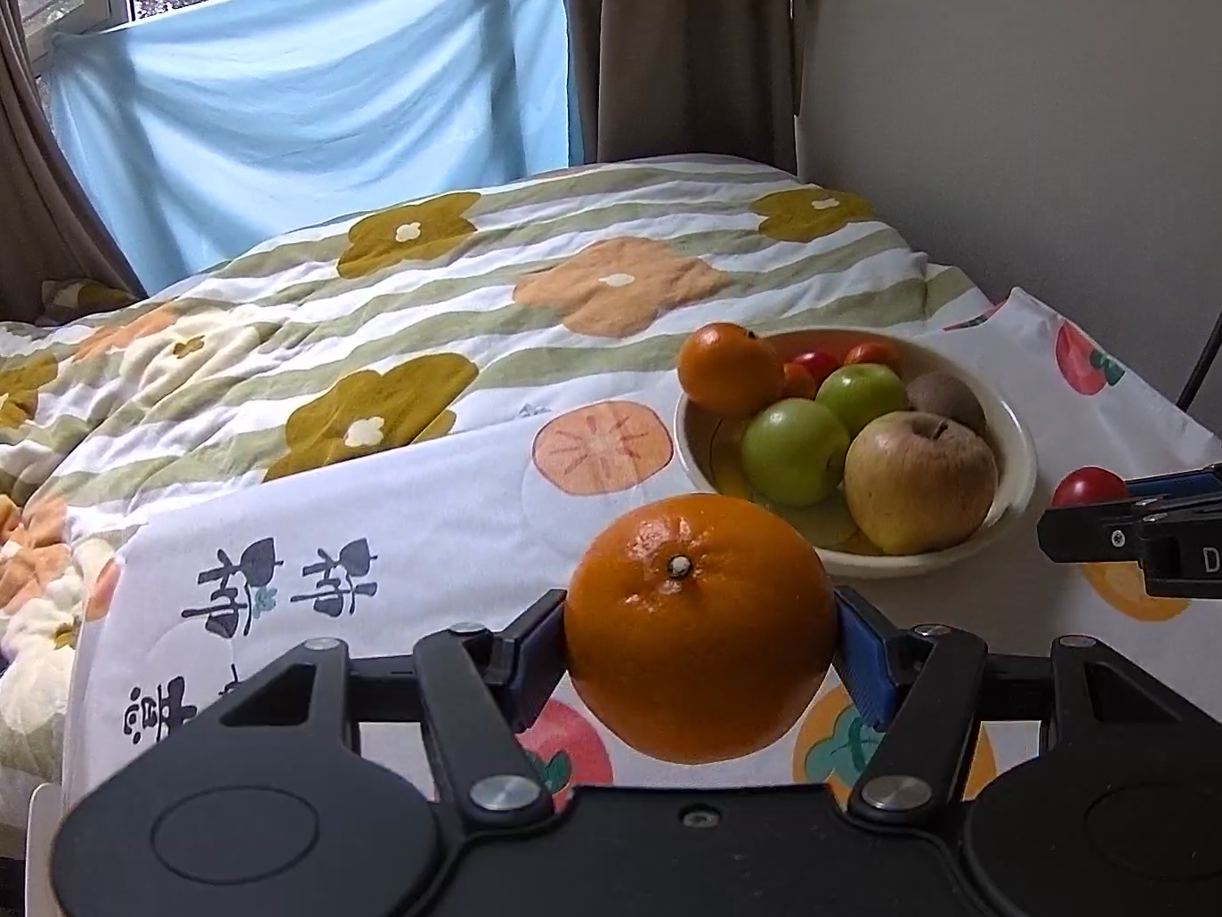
Side to side, the width of the orange at <700, 612> is about 5.4 centimeters.
From the lens, the orange at <700, 612> is about 11.9 centimeters away.
